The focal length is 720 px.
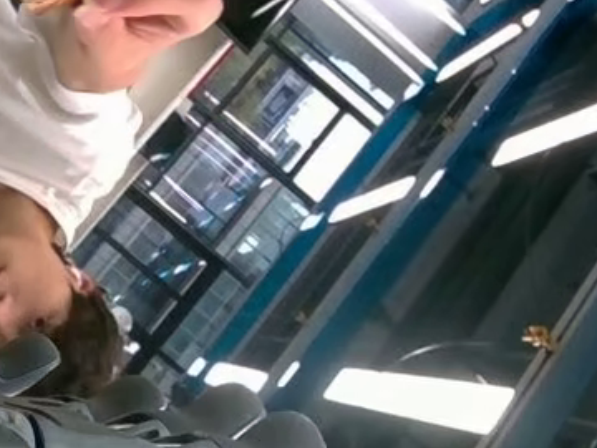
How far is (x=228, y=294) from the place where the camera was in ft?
21.22

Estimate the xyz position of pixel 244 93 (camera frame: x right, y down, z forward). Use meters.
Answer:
(-0.497, -1.178, 6.509)

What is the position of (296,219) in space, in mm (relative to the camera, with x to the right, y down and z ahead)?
(-46, -38, 6552)

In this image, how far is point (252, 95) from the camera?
6.52 metres

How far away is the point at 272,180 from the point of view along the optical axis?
21.323 ft

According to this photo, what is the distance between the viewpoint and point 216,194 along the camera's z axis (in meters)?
6.45

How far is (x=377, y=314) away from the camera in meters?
4.45

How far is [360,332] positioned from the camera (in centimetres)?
442.3

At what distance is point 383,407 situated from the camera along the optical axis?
3367mm

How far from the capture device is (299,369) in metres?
4.25

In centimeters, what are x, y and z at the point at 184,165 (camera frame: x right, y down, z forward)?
(-103.1, -53.3, 643.2)

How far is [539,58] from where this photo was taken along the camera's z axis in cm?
487.6
